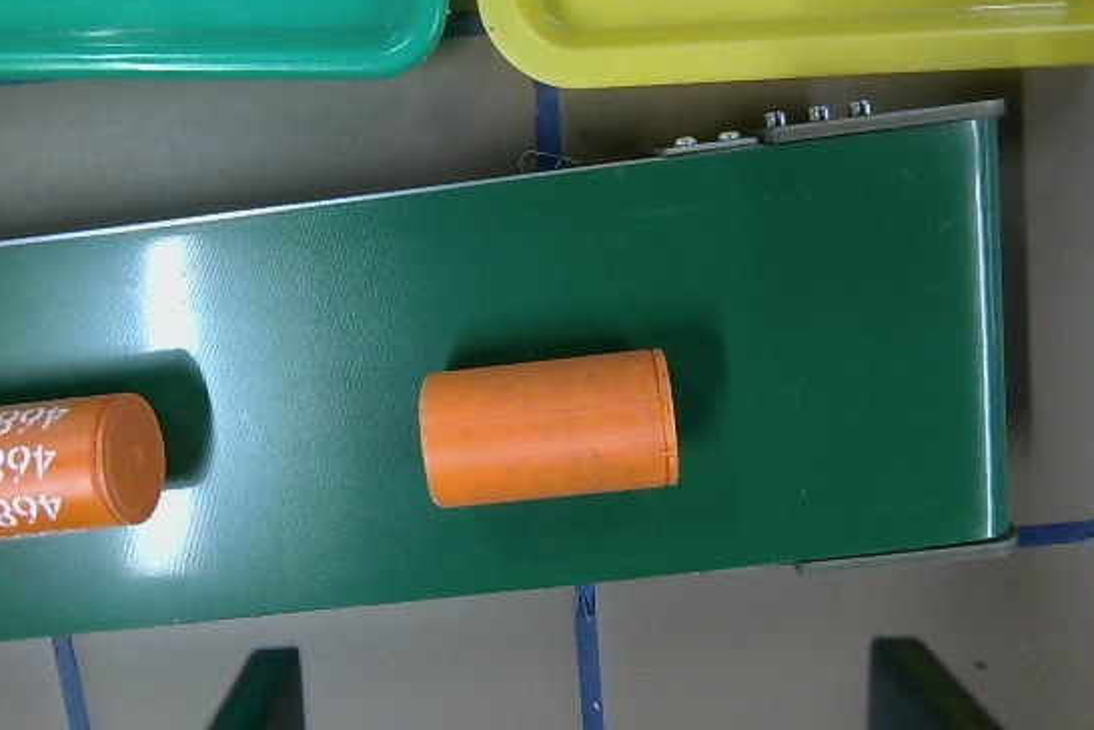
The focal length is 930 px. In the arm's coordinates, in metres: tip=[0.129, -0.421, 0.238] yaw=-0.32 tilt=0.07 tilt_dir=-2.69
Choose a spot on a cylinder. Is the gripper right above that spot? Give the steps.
Cylinder: at (562, 428)
Spot straight below the gripper: (570, 450)
Error right in the image ≈ -0.003 m
Error up in the image ≈ 0.007 m
Image right, in the arm's axes = (cos(yaw), sin(yaw)) = (cos(-0.32), sin(-0.32)) = (0.949, -0.315)
Image up, in the arm's axes = (-sin(yaw), cos(yaw)) = (0.315, 0.949)
Move = error right × image right + error up × image up = -0.003 × (0.949, -0.315) + 0.007 × (0.315, 0.949) = (-0.001, 0.008) m
New position = tip + move = (0.129, -0.421) + (-0.001, 0.008) = (0.128, -0.413) m
Length of the move = √((-0.001)² + 0.008²) = 0.008 m
Lined up (within 0.02 m)? 0.008 < 0.02, so yes
